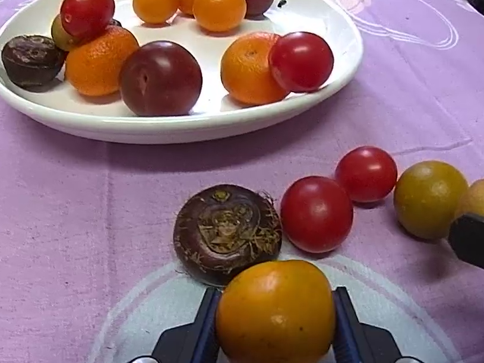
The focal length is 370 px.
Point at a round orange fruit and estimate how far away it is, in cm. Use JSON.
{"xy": [274, 323], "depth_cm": 9.3}
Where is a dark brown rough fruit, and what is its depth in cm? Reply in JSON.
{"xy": [228, 234], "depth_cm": 13.0}
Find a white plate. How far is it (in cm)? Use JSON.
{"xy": [173, 127], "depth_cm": 14.0}
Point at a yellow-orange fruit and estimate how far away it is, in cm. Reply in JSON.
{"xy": [430, 199], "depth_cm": 15.1}
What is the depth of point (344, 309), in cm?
10.5
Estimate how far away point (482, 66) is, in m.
0.307
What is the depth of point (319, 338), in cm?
9.8
